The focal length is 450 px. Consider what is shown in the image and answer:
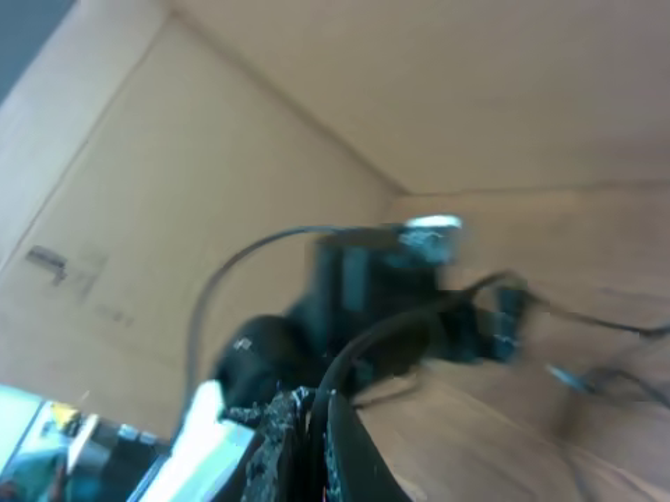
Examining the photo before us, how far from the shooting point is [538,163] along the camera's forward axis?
2.415ft

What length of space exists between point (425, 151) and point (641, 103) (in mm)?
405

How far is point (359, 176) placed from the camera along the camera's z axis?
1139mm

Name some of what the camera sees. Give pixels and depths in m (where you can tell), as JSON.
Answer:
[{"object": "black cable", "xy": [390, 332]}, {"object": "cardboard wall", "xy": [298, 140], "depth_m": 1.060}]

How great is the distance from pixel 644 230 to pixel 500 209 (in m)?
0.266

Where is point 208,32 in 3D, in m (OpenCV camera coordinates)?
(-0.256, -0.443, 0.904)

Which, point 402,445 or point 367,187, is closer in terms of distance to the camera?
point 402,445

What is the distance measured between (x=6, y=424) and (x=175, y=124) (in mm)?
3884

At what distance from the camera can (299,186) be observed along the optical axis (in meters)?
1.073

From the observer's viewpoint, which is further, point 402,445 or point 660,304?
point 402,445

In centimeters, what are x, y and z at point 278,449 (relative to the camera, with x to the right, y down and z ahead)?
(-0.9, 3.0, 6.8)

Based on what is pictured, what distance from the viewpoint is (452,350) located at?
1.323 ft

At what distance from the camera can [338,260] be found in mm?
327

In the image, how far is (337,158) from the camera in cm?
110.7

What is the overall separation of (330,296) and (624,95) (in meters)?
0.444

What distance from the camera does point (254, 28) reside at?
79.1 centimetres

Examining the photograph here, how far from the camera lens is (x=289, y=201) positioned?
1066 mm

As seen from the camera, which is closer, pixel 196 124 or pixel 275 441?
pixel 275 441
